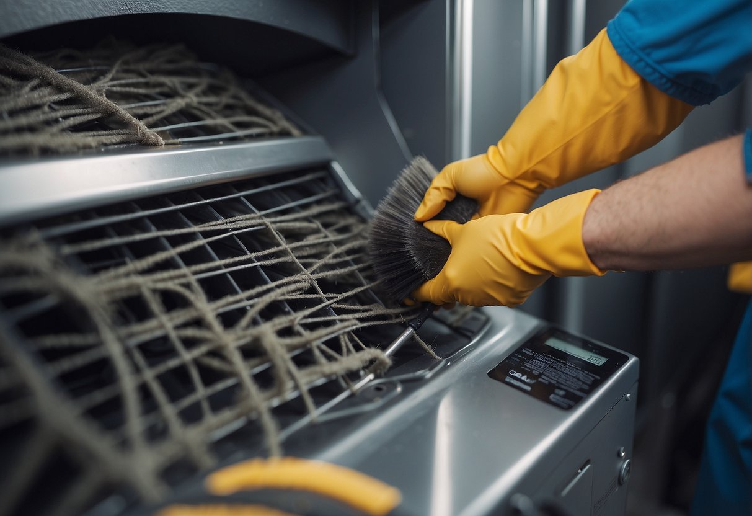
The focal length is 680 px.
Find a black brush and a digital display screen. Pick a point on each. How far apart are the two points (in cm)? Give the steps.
Black brush: at (409, 236), depth ≈ 79.1 cm
Digital display screen: at (576, 351), depth ≈ 74.8 cm
Gap in the image plane ≈ 22.2 cm
Depth gap = 79.1 − 74.8 = 4.3 cm
Straight-line distance = √(gap in the image plane² + depth gap²) = √(22.2² + 4.3²) = 22.6 cm
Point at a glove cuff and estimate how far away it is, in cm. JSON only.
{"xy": [558, 237], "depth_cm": 70.7}
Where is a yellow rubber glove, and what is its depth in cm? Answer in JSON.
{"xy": [561, 133], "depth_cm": 80.1}
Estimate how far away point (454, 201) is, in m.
0.839
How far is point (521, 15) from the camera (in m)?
0.881
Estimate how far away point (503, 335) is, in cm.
77.4
